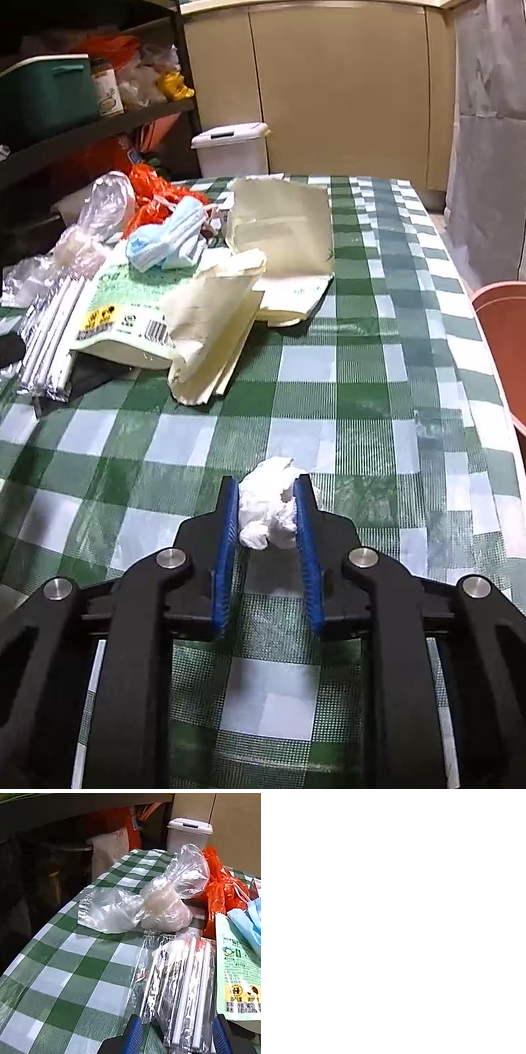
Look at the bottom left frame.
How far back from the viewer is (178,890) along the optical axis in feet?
0.872

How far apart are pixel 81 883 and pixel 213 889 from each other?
0.425 meters

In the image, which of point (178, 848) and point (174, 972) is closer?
point (174, 972)

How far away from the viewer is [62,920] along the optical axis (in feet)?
0.913

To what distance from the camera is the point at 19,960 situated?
216 mm

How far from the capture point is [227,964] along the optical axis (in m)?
0.171

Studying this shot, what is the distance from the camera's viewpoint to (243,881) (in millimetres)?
446

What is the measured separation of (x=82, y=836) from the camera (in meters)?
0.547

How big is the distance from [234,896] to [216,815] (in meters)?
0.999

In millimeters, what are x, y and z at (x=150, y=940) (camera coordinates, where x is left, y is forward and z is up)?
(-22, 249, -19)

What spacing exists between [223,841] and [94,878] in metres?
0.833

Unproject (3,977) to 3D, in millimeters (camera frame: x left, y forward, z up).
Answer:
(131, 195, -46)

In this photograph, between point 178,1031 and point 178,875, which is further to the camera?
point 178,875

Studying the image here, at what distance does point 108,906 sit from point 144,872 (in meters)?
0.195

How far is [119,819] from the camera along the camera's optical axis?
0.724 metres

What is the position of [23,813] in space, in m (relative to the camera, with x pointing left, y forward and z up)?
(0.121, 0.202, 0.122)

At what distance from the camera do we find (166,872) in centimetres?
26.9

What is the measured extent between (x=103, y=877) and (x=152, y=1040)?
0.300m

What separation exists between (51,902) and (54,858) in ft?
0.369

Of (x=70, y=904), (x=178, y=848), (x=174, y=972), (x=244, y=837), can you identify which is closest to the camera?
(x=174, y=972)

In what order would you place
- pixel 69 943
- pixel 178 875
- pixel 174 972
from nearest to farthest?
pixel 174 972 < pixel 69 943 < pixel 178 875

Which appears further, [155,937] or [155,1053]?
[155,937]

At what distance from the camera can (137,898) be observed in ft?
0.832
